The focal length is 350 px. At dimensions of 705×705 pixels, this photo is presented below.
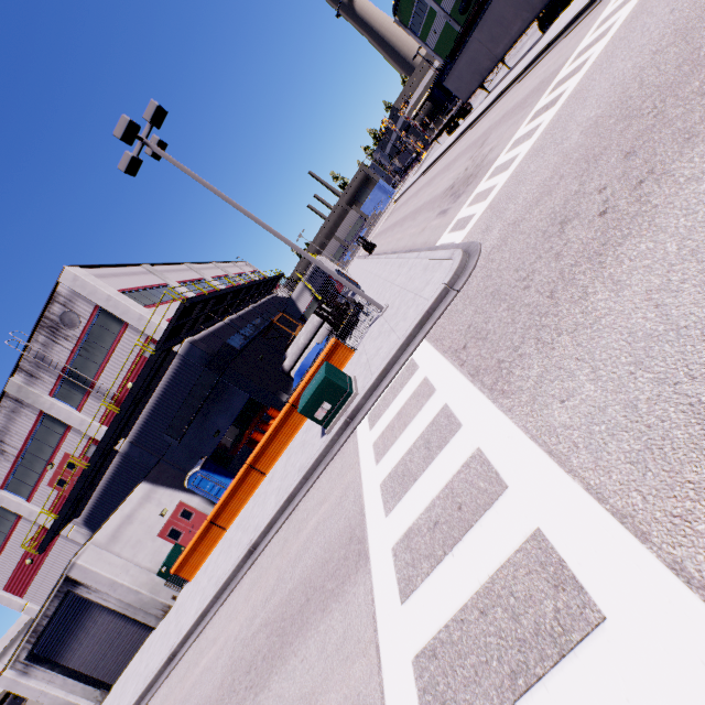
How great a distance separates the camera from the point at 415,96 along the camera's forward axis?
248ft

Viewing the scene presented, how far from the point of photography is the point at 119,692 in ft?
50.8

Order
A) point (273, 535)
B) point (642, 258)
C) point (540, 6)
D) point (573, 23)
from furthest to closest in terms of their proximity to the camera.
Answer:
point (540, 6), point (573, 23), point (273, 535), point (642, 258)

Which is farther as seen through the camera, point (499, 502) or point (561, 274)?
point (561, 274)

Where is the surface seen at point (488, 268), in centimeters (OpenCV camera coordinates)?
(293, -182, 760)

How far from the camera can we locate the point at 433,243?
45.8 feet

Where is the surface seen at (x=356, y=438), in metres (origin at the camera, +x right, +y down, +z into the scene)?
(0.09, 2.12, 8.62)

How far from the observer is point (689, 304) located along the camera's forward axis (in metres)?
3.12

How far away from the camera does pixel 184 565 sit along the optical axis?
52.0ft

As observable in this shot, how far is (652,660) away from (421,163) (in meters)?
64.0

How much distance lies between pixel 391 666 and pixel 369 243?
3879cm

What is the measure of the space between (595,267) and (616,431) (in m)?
2.47

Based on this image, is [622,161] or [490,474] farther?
[622,161]

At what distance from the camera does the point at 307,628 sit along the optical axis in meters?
5.52

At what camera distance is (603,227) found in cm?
487

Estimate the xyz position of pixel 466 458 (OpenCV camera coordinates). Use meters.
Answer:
(1.47, 1.37, 4.55)

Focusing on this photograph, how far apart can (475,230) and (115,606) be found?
22.1m

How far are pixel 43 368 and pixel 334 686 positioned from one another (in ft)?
84.1

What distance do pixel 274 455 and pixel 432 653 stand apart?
1203 centimetres

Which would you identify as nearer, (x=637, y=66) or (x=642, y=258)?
(x=642, y=258)

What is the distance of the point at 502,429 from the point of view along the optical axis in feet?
14.0

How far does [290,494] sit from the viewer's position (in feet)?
32.8

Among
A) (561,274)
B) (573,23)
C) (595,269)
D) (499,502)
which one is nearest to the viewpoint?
(499,502)
